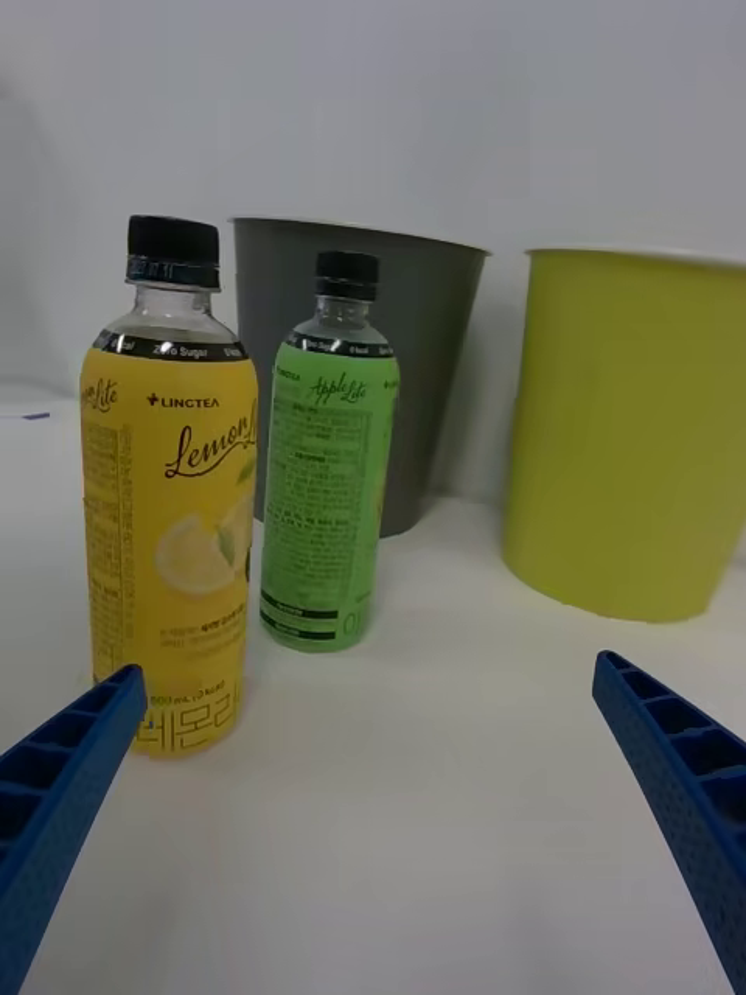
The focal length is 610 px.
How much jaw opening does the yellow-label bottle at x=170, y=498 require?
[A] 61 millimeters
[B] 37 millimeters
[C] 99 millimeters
A
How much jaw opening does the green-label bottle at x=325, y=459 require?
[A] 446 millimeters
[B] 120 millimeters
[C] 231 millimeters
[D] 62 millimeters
D
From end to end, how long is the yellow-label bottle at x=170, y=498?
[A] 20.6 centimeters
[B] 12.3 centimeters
A
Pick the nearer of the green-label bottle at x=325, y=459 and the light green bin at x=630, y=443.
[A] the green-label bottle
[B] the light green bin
A
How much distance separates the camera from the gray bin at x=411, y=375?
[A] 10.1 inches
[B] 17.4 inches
B
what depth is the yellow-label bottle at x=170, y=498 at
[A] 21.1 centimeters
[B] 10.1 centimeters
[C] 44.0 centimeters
A
